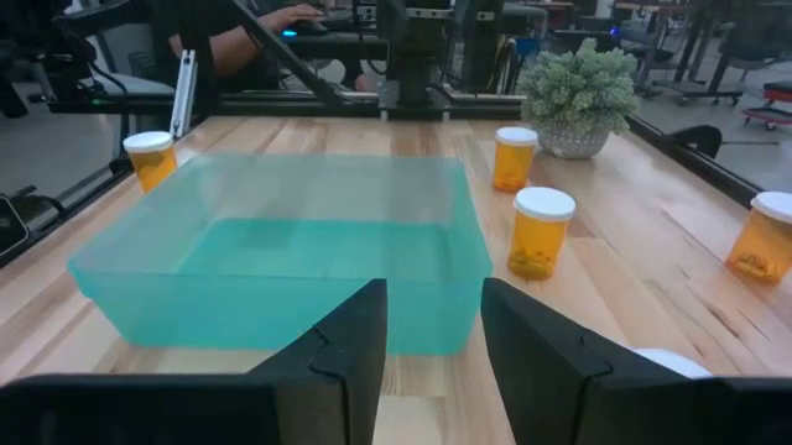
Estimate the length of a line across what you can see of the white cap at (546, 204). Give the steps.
Physical size ≈ 4.4 cm
Edges: (517, 195), (574, 213)
Size in the image = √((574 − 517)² + (213 − 195)²) = 60 px
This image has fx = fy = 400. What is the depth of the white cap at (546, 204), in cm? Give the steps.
Distance from the camera = focal length × physical size ÷ size in the image = 400 × 4.4 ÷ 60 = 29.3 cm
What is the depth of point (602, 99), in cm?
48.2
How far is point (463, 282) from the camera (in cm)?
22.2
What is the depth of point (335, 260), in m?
0.351
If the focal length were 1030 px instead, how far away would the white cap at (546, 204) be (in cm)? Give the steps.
Distance from the camera = focal length × physical size ÷ size in the image = 1030 × 4.4 ÷ 60 = 75.5 cm
